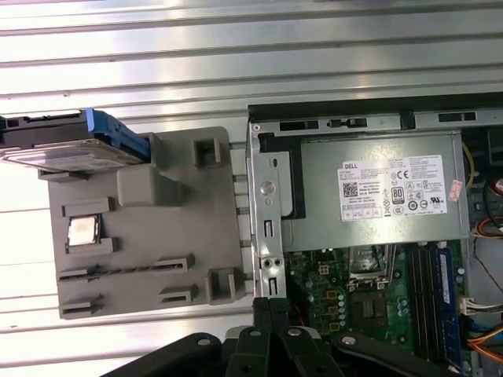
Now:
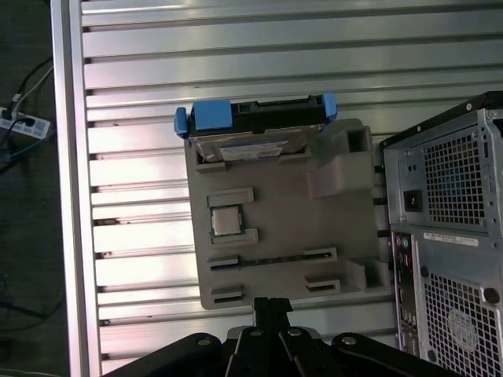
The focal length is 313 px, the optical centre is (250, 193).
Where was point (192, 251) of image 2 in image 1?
[53, 261]
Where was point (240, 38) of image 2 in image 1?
[106, 47]
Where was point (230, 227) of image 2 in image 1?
[86, 237]
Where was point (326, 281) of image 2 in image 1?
[178, 292]
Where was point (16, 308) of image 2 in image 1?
out of view
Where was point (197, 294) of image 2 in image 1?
[57, 304]
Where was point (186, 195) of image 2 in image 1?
[48, 204]
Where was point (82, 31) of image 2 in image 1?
out of view
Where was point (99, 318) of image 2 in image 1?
out of view
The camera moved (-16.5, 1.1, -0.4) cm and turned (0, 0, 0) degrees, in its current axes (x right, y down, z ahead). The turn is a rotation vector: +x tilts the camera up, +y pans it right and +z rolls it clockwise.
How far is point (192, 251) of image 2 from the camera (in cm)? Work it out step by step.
Match in image 1: (53, 261)
Lens distortion: small
Without the rotation = (53, 261) rotated by (0, 0, 0) degrees = (53, 261)
Parallax in x = 53 − 192 = -139 px
Pixels from centre = 53 − 250 = -197 px
Depth = (focal length × move right − pixels from centre × move ahead) / parallax = (313 × (-16.5) − (-197) × (-0.4)) / (-139) = (-5164.5 − 78.8) / (-139) = -5243.3 / (-139) = 37.7 cm
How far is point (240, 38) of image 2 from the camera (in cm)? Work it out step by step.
Match in image 1: (106, 47)
Lens distortion: small
Without the rotation = (106, 47) rotated by (0, 0, 0) degrees = (106, 47)
Parallax in x = 106 − 240 = -134 px
Pixels from centre = 106 − 250 = -144 px
Depth = (focal length × move right − pixels from centre × move ahead) / parallax = (313 × (-16.5) − (-144) × (-0.4)) / (-134) = (-5164.5 − 57.6) / (-134) = -5222.1 / (-134) = 39.0 cm
